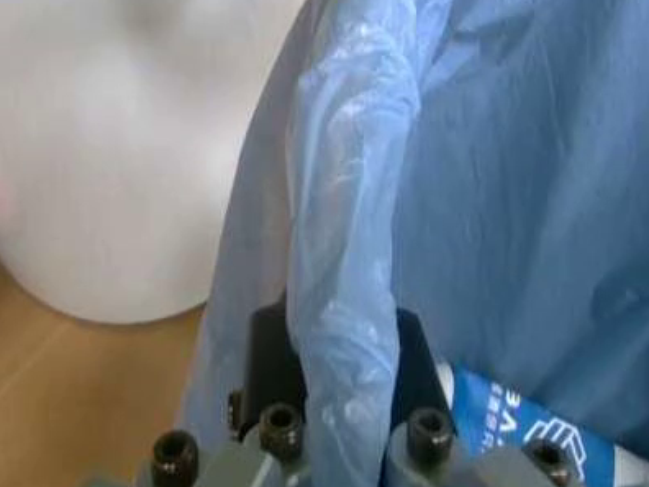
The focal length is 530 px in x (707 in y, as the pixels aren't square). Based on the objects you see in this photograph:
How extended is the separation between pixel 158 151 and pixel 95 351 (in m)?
0.201

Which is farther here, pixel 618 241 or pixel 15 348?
pixel 15 348

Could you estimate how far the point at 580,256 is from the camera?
0.215 meters

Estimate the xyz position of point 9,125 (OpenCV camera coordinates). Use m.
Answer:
(-0.195, -0.055, 0.318)

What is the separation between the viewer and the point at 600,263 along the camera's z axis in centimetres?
21.6

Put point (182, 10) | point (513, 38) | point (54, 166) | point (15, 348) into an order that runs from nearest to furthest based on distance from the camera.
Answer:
point (513, 38), point (182, 10), point (54, 166), point (15, 348)

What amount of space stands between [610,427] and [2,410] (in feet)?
1.500

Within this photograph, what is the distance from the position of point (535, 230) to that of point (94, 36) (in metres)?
0.228

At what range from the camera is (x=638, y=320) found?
223 millimetres

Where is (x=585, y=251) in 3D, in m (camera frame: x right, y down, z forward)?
(0.100, 0.003, 0.213)

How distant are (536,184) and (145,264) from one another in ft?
1.039

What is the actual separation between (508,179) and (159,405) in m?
0.356

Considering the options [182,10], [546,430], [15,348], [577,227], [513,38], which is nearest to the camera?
[513,38]

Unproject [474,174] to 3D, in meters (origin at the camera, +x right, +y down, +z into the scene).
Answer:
(0.055, -0.019, 0.205)

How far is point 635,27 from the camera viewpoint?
0.570 feet

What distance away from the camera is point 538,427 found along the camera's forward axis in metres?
0.243

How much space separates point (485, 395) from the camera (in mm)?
246

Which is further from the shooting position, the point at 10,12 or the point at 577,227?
the point at 10,12

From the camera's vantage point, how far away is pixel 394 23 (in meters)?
0.115

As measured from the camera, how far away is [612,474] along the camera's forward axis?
23.4 centimetres

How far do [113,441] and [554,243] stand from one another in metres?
0.377

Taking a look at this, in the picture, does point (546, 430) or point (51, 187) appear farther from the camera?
point (51, 187)

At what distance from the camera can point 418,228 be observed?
8.53 inches
